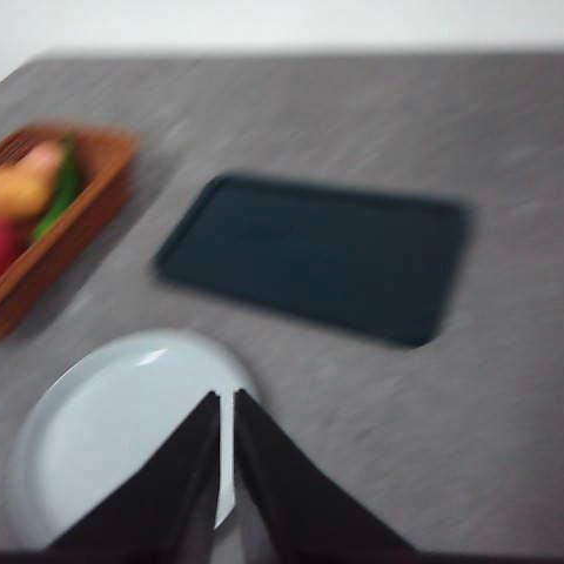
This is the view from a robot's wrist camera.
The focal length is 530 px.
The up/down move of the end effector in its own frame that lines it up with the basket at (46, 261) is 0.097 metres down.
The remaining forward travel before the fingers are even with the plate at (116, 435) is 0.234 metres.
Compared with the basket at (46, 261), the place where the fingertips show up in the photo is lower.
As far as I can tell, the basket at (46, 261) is 0.514 metres from the camera.
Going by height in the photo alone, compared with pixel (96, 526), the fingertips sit higher.
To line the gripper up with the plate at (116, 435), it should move 0.083 metres to the left and 0.187 metres down.
